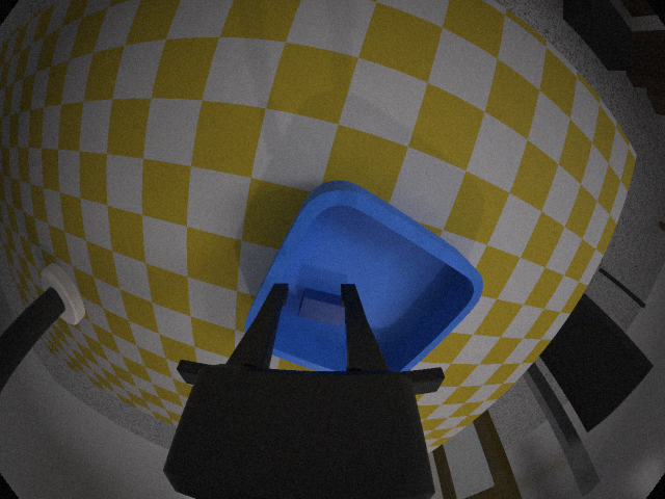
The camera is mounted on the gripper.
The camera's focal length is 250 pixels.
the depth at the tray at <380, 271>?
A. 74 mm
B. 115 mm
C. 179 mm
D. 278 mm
C

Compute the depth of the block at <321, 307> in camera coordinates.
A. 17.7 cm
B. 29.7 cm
A

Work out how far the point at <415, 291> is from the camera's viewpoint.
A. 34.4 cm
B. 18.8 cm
B

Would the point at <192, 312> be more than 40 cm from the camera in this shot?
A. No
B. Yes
A

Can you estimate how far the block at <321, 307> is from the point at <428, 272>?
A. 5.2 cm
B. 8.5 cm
B

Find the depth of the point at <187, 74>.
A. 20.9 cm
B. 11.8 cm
B

